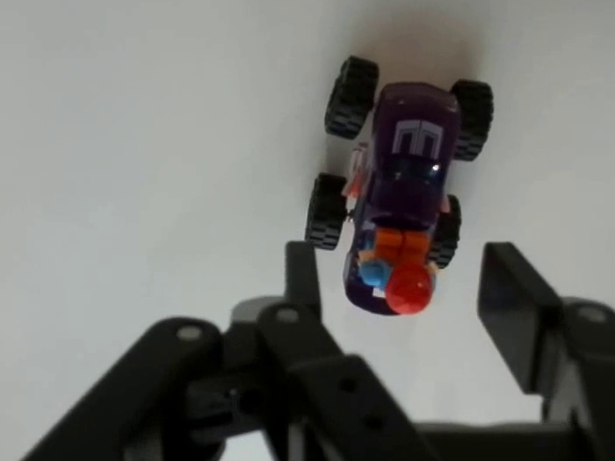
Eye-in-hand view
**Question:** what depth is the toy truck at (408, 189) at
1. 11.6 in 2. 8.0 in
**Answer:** 2. 8.0 in

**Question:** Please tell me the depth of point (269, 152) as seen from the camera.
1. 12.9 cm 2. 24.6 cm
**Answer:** 2. 24.6 cm

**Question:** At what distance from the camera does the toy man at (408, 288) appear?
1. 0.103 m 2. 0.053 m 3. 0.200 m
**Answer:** 3. 0.200 m

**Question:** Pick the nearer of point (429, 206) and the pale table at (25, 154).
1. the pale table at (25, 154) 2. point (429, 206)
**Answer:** 2. point (429, 206)

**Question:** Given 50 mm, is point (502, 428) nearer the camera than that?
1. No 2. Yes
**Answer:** 1. No

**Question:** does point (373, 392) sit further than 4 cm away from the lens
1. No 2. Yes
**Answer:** 2. Yes

